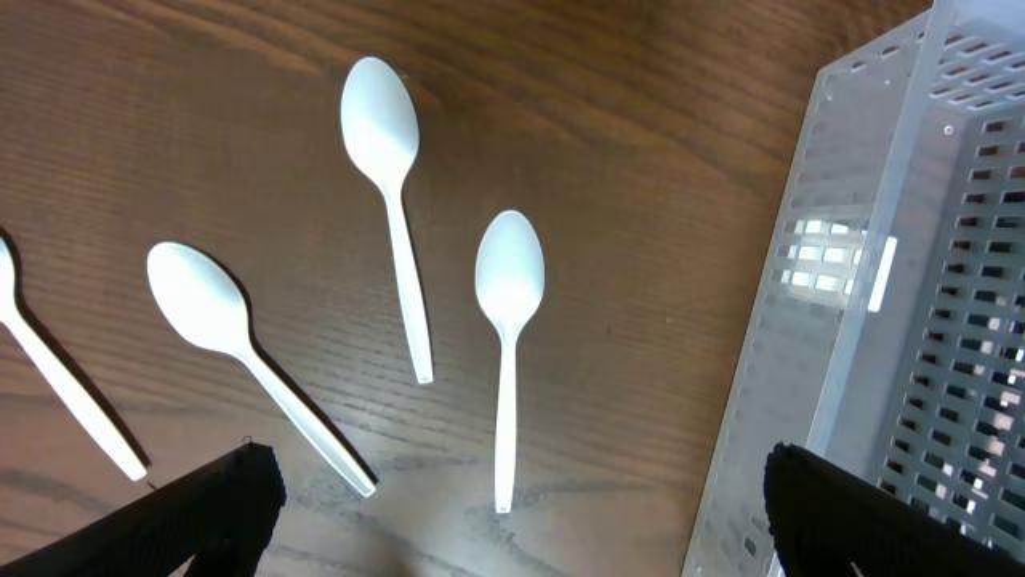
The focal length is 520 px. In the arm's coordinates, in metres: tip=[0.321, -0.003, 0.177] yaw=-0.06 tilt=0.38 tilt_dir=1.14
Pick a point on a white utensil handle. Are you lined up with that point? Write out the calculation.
White utensil handle: at (72, 393)
Spot straight below the gripper: (463, 316)
Gap right in the picture ≈ -0.197 m
Gap up in the picture ≈ -0.037 m
Picture right, in the arm's axes = (cos(yaw), sin(yaw)) = (cos(-0.06), sin(-0.06)) = (0.998, -0.060)
Picture up, in the arm's axes = (-sin(yaw), cos(yaw)) = (0.060, 0.998)
Move = gap right · picture right + gap up · picture up = -0.197 · (0.998, -0.060) + (-0.037) · (0.060, 0.998) = (-0.199, -0.025) m
Target = tip + move = (0.321, -0.003) + (-0.199, -0.025) = (0.122, -0.028) m
Distance to move = √((-0.199)² + (-0.025)²) = 0.201 m
Lined up (within 0.02 m)? 0.201 ≥ 0.02, so no
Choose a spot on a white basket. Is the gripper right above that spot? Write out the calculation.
White basket: at (888, 387)
Spot straight below the gripper: (463, 316)
Gap right in the picture ≈ 0.259 m
Gap up in the picture ≈ -0.047 m
Picture right, in the arm's axes = (cos(yaw), sin(yaw)) = (cos(-0.06), sin(-0.06)) = (0.998, -0.060)
Picture up, in the arm's axes = (-sin(yaw), cos(yaw)) = (0.060, 0.998)
Move = gap right · picture right + gap up · picture up = 0.259 · (0.998, -0.060) + (-0.047) · (0.060, 0.998) = (0.256, -0.062) m
Target = tip + move = (0.321, -0.003) + (0.256, -0.062) = (0.577, -0.065) m
Distance to move = √(0.256² + (-0.062)²) = 0.263 m
Lined up (within 0.02 m)? 0.263 ≥ 0.02, so no
